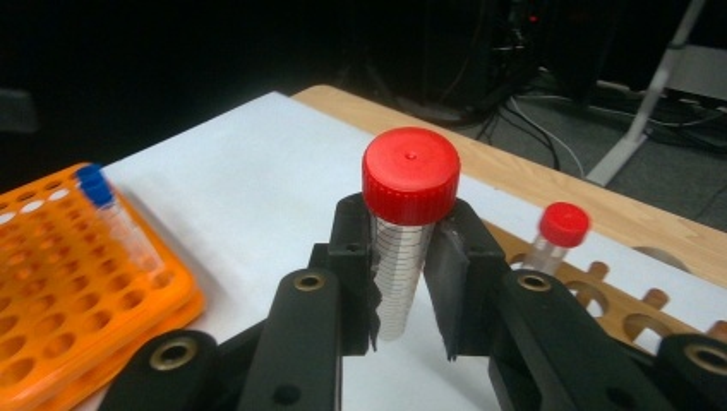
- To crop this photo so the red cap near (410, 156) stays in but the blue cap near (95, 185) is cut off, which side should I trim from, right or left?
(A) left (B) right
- A
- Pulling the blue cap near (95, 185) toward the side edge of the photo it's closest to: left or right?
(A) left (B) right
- A
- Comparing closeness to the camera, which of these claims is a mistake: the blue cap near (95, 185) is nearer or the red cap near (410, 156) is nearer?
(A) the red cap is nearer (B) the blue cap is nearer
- B
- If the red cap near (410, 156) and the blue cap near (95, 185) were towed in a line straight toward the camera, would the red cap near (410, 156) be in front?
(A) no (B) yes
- B
